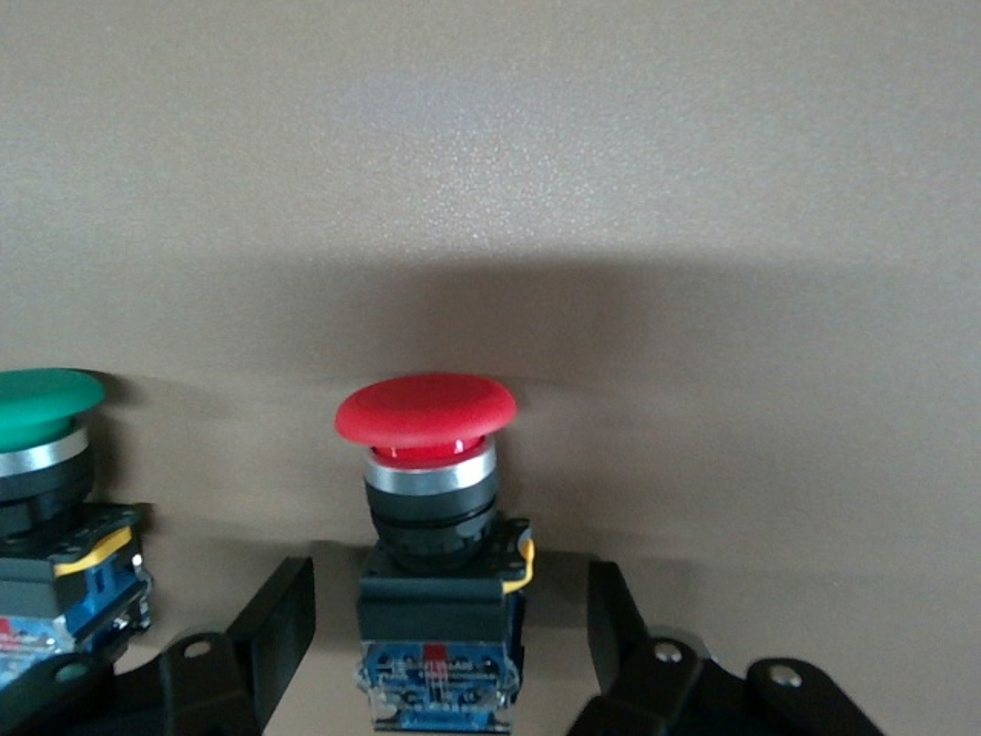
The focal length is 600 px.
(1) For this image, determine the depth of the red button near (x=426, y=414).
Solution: around 12.4 centimeters
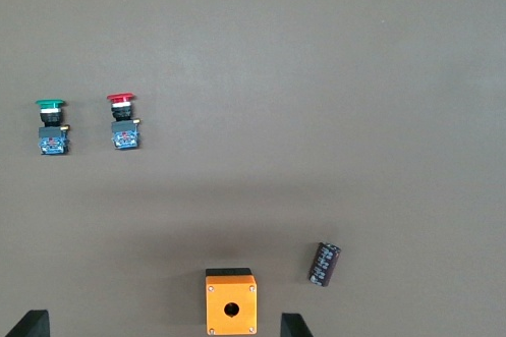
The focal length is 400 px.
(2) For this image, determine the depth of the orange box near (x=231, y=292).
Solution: around 56.2 centimeters
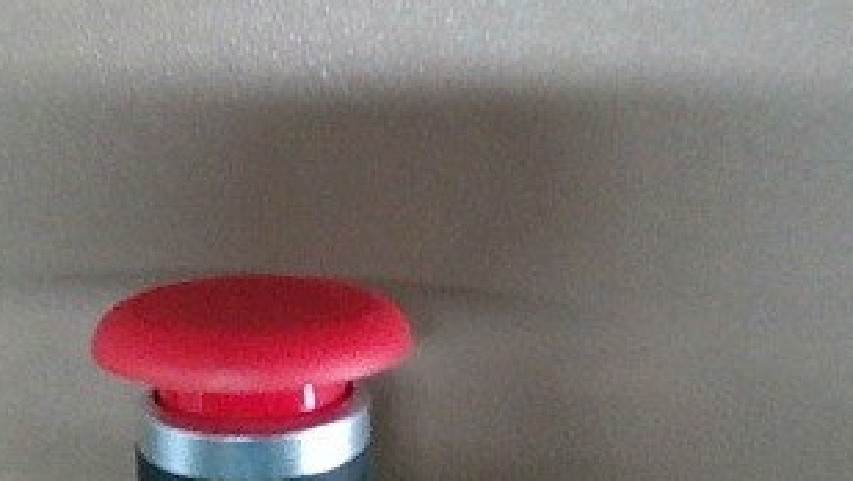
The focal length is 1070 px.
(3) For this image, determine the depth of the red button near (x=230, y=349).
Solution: around 12.7 centimeters
